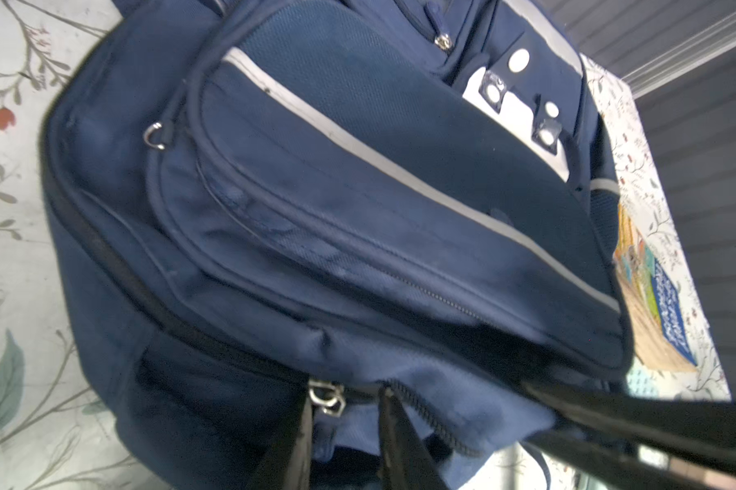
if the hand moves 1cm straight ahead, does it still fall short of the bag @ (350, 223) Yes
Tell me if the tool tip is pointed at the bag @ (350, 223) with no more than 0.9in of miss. No
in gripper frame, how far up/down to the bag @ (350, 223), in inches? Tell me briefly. It's 2.0in up.
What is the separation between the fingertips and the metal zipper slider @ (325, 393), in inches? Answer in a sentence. The straight-line distance between the gripper tips and the metal zipper slider @ (325, 393) is 0.5in.
